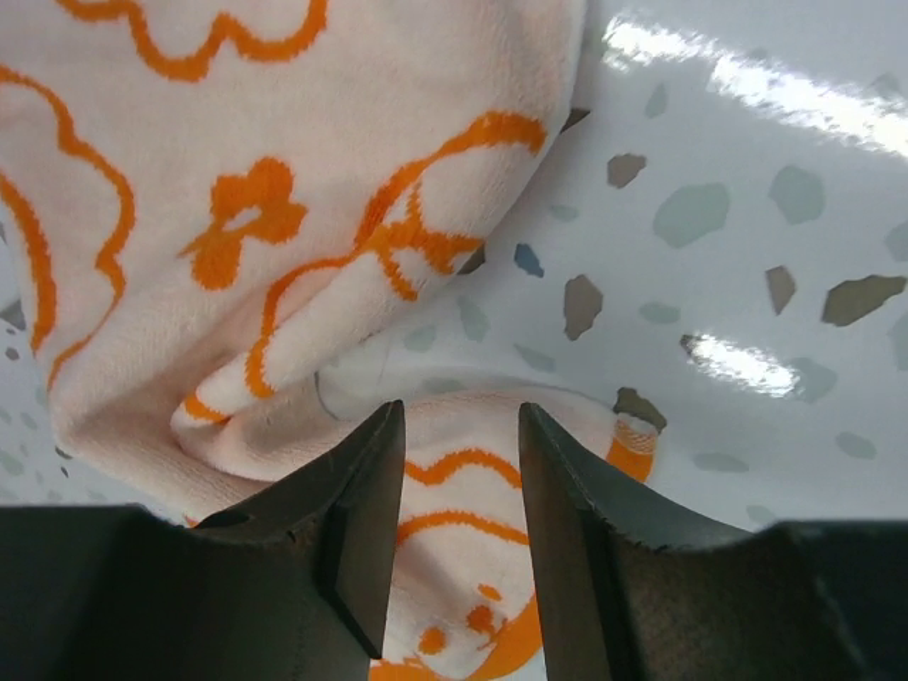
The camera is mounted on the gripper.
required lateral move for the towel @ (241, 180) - left
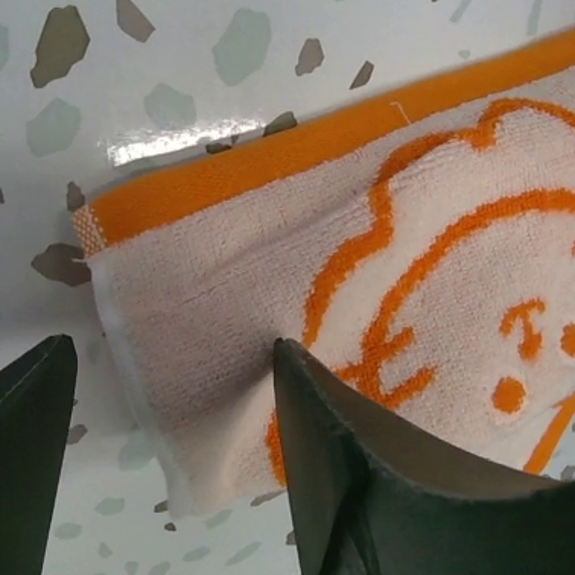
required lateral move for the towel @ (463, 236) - right
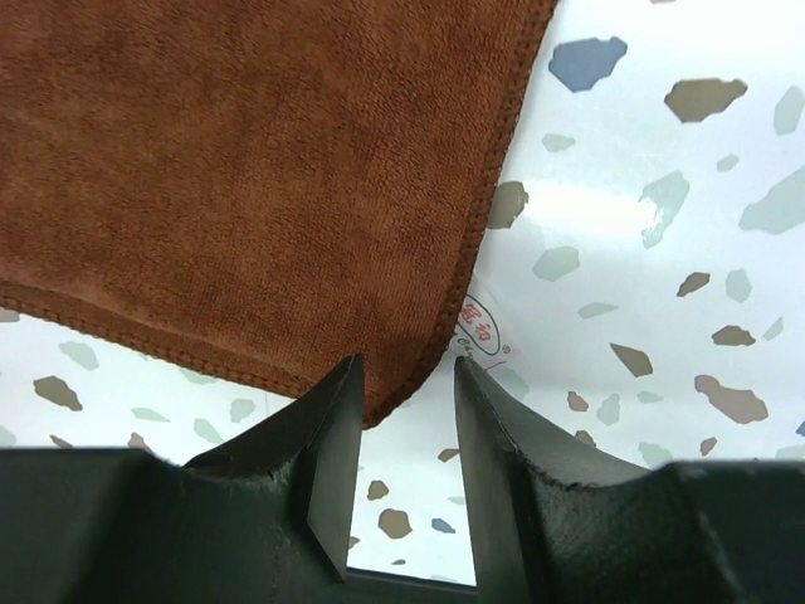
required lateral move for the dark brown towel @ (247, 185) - left
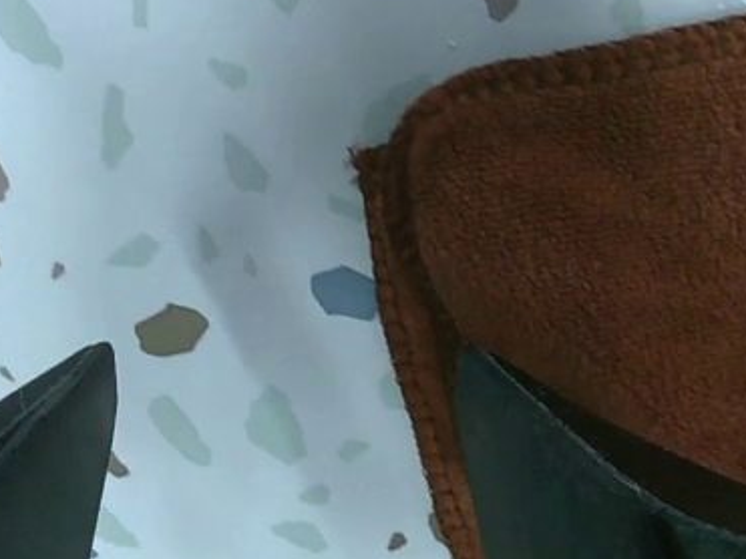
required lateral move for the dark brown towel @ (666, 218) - right
